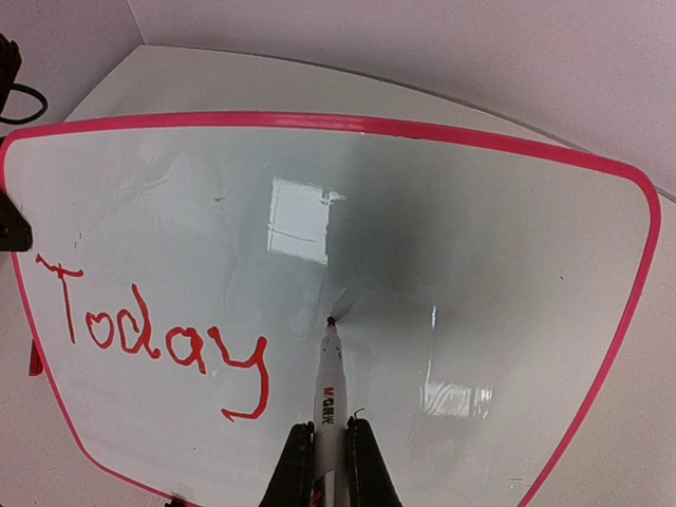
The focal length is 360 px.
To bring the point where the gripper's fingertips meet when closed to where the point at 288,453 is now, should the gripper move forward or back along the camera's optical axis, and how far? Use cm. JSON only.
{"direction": "back", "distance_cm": 1.8}

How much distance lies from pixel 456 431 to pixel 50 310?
261 millimetres

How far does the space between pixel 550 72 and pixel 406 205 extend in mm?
376

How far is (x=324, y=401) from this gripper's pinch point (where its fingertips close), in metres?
0.01

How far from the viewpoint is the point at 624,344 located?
291 mm

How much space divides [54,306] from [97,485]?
20.3cm

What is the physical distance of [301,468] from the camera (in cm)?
7.0

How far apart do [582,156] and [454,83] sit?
0.38 m

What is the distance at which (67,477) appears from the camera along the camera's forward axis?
250mm

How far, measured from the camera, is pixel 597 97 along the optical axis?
33.7 cm

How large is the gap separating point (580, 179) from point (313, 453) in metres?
0.14

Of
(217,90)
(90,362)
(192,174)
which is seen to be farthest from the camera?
(217,90)

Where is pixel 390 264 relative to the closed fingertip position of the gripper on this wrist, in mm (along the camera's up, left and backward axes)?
(48, -24, -50)

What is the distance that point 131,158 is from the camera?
14.5 cm

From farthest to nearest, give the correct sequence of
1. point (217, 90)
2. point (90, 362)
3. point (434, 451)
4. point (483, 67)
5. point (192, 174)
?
point (217, 90) → point (483, 67) → point (90, 362) → point (434, 451) → point (192, 174)

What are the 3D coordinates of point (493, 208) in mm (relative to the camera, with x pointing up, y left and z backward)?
(18, -62, -129)

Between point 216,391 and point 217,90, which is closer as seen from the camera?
point 216,391

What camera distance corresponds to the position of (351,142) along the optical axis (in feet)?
0.42

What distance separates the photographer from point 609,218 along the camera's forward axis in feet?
0.40

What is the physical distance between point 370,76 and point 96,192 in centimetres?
44.0

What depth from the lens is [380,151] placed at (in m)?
0.13

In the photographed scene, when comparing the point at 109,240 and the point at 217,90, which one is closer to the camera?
the point at 109,240

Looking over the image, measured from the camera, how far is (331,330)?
0.15 m

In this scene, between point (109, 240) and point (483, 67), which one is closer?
point (109, 240)

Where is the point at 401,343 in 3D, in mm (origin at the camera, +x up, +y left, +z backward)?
(-39, -31, -154)

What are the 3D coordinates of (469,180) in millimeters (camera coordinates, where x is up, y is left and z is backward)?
(28, -52, -127)

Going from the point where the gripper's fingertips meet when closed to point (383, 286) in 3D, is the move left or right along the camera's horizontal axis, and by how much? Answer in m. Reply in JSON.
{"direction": "right", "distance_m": 0.022}
